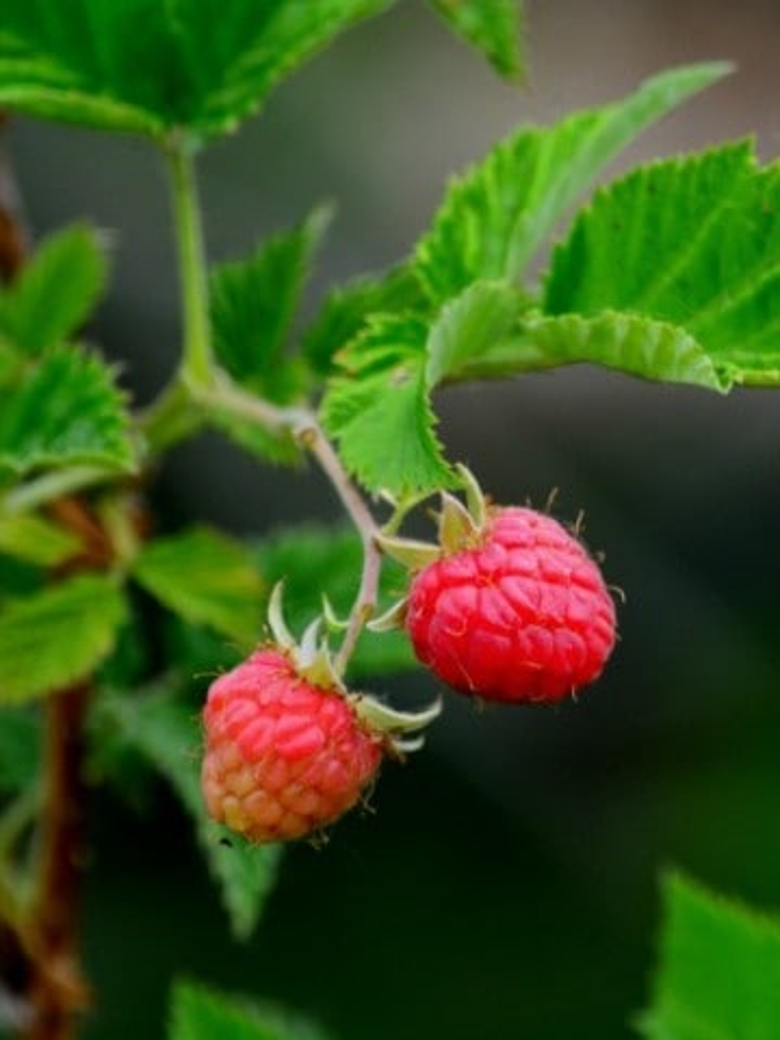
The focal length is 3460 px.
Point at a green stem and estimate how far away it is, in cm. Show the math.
Position in the image: (191, 263)
Opposite edges: (180, 137), (200, 384)
Span in pixels = sqrt((200 - 180)^2 + (384 - 137)^2) = 248 px
Physical span ≈ 2.2 cm
Depth = focal length * physical span / span in pixels = 3460 * 2.2 / 248 = 30.7 cm
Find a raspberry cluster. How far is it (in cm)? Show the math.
Position in the image: (453, 627)
Opposite edges: (206, 796), (588, 553)
Span in pixels = sqrt((588 - 206)^2 + (796 - 553)^2) = 453 px
Physical span ≈ 3.5 cm
Depth = focal length * physical span / span in pixels = 3460 * 3.5 / 453 = 26.7 cm
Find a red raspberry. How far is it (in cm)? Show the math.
Position in the image: (514, 612)
Opposite edges: (406, 618), (614, 607)
Span in pixels = sqrt((614 - 406)^2 + (618 - 607)^2) = 208 px
Physical span ≈ 1.6 cm
Depth = focal length * physical span / span in pixels = 3460 * 1.6 / 208 = 26.6 cm
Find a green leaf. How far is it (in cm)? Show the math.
Position in the image: (536, 185)
Opposite edges: (421, 276), (718, 63)
Span in pixels = sqrt((718 - 421)^2 + (276 - 63)^2) = 365 px
Physical span ≈ 3.1 cm
Depth = focal length * physical span / span in pixels = 3460 * 3.1 / 365 = 29.4 cm
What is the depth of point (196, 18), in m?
0.310
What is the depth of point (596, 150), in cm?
29.4
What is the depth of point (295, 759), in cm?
27.1
